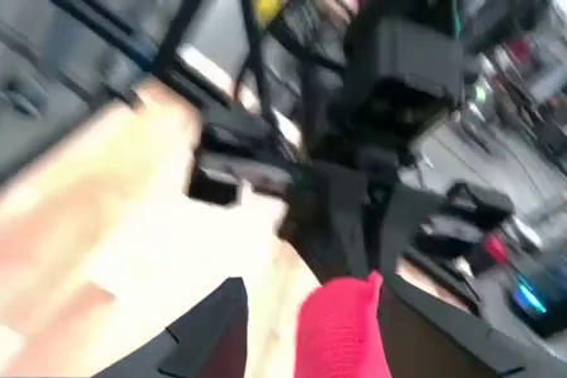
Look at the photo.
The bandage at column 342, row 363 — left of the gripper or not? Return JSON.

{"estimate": false}

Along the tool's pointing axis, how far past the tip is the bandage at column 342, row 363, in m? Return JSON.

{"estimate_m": 0.013}

